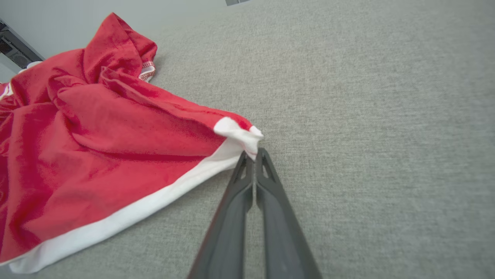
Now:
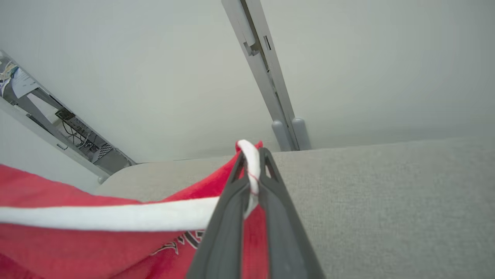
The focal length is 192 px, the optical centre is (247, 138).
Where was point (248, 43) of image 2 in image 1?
out of view
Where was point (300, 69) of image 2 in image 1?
out of view
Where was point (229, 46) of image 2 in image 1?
out of view
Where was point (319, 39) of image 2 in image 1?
out of view
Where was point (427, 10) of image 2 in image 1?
out of view
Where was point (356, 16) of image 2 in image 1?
out of view
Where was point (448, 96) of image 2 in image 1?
out of view
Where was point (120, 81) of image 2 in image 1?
out of view
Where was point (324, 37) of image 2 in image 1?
out of view
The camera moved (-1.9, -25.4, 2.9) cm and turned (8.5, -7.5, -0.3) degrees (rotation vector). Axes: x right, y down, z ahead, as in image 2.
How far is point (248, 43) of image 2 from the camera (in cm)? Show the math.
Same point in image 1: out of view, so can't triangulate
Estimated depth: about 47.5 cm
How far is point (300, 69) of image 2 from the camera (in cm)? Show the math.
Same point in image 1: out of view, so can't triangulate
Estimated depth: about 48.4 cm
